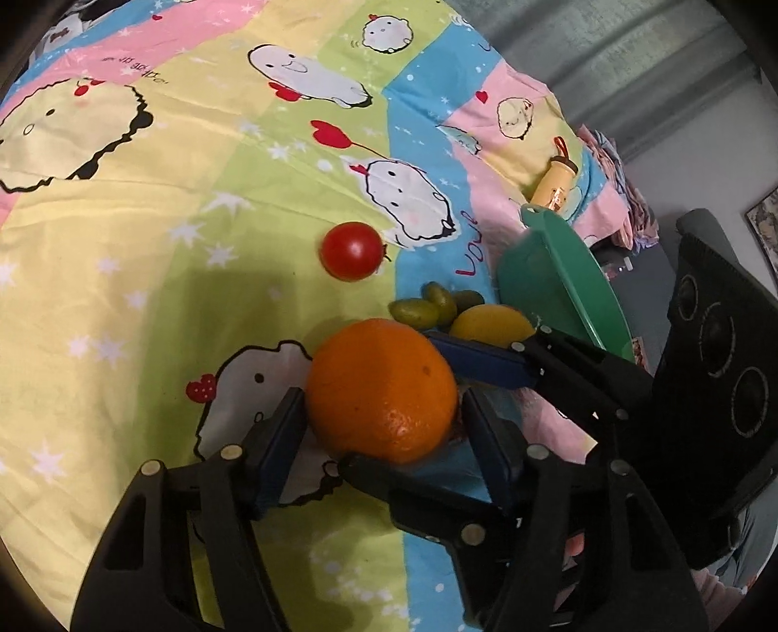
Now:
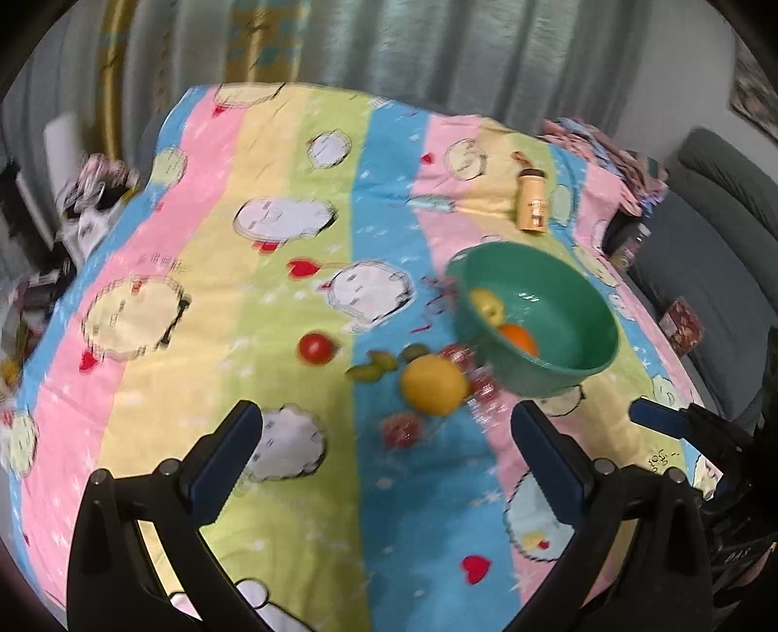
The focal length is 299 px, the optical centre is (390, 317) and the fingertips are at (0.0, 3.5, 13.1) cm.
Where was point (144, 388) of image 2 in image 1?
[26, 251]
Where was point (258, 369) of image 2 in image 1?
[244, 256]
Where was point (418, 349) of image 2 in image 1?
[474, 298]
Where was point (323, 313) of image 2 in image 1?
[357, 202]
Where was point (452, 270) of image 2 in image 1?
[529, 220]
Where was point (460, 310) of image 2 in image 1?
[515, 267]
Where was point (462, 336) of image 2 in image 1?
[513, 298]
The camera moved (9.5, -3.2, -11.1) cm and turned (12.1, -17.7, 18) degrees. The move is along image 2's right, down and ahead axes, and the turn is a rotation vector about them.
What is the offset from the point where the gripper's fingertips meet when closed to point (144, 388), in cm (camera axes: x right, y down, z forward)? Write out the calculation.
In image 1: (26, 251)
Lens distortion: too large to triangulate
Depth by eye ≈ 20.8 cm
Right of the camera ≈ -23.5 cm
Down from the camera ≈ 6.7 cm
Offset = (right, down, depth) - fingertips = (-23.5, 6.7, 20.8) - (0.0, 3.5, 13.1) = (-23.5, 3.2, 7.7) cm
Would closing now pinch that exact spot? no
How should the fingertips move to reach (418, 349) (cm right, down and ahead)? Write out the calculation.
In image 1: (474, 298)
Lens distortion: small
Without the rotation = (474, 298) rotated by (-12.1, 17.7, -18) degrees = (584, 318)
Disparity in x = 584 - 418 = 166 px
Pixels from centre = 584 - 390 = 194 px
Depth = (focal length * move right - pixels from centre * move ahead) / disparity = (299 * 9.5 - 194 * (-11.1)) / 166 = (2840.5 - (-2153.4)) / 166 = 4993.9 / 166 = 30.1 cm
Right of the camera = (x - centre x) * depth / focal length = (418 - 390) * 30.1 / 299 = 2.8 cm
Down from the camera = (y - centre y) * depth / focal length = (349 - 317) * 30.1 / 299 = 3.2 cm
Offset = (right, down, depth) - fingertips = (2.8, 3.2, 30.1) - (0.0, 3.5, 13.1) = (2.8, -0.3, 17.0) cm
Would closing now pinch that exact spot? no
